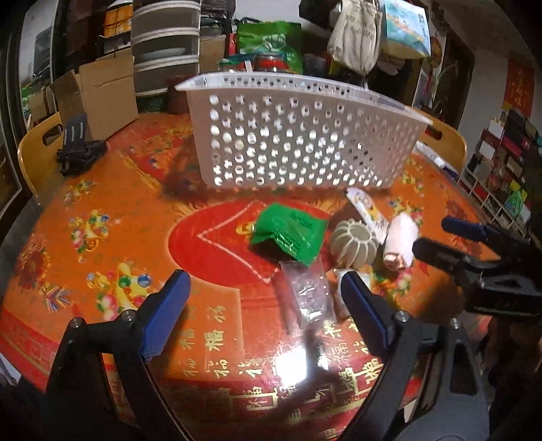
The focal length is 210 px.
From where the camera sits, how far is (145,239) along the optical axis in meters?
0.18

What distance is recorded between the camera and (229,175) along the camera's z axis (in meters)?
0.22

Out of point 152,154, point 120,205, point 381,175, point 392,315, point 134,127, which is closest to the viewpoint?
point 392,315

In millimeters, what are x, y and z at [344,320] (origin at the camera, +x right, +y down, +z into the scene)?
(61, 81, 139)

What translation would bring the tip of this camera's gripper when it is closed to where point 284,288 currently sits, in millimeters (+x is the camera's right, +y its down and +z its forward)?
(16, 24, 29)

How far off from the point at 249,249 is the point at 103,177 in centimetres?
27.2

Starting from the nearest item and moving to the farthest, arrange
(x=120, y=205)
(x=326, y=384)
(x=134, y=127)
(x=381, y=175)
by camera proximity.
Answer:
(x=326, y=384) → (x=120, y=205) → (x=381, y=175) → (x=134, y=127)

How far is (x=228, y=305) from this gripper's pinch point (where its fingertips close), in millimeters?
45

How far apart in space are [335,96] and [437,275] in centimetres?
21.7

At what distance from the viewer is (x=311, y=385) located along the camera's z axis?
102 mm

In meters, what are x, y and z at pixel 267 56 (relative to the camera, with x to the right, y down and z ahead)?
(0.008, -0.531, 0.556)

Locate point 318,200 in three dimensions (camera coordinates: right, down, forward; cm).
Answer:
(6.4, -1.8, 24.6)

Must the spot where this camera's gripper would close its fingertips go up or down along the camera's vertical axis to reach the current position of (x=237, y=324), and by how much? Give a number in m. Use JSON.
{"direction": "down", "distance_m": 0.044}

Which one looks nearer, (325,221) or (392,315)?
(392,315)

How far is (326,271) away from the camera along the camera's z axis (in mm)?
172

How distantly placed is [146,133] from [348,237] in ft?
1.51

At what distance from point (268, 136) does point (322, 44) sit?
4.698 ft

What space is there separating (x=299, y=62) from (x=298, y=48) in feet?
0.31

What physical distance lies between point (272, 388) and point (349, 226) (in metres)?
0.14

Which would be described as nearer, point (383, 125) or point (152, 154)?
point (383, 125)

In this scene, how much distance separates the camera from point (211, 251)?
182 millimetres

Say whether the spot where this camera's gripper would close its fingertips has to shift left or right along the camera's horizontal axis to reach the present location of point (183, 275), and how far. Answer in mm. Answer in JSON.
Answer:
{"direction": "left", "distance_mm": 46}

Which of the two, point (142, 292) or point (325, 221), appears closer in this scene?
point (142, 292)

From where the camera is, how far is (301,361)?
0.12 metres

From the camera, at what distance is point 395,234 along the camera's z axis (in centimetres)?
17.2

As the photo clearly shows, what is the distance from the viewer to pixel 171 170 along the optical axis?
10.93 inches

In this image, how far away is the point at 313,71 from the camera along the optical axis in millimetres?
1036
